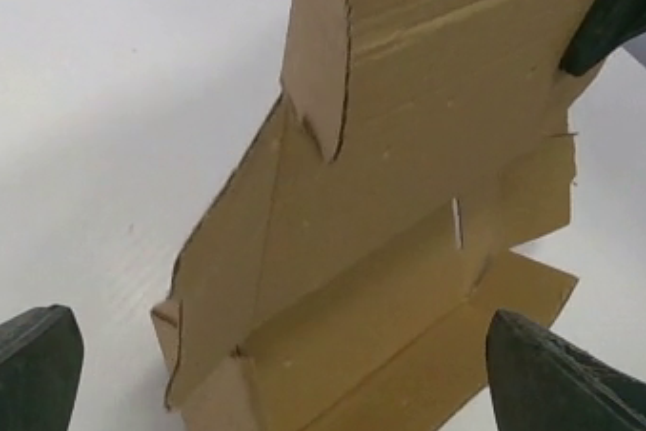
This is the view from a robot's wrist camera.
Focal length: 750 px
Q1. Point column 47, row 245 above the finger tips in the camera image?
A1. yes

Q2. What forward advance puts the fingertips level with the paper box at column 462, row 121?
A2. 10.3 cm

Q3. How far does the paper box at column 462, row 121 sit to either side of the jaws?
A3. 5.5 cm right

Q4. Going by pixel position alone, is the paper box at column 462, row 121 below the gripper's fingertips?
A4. no

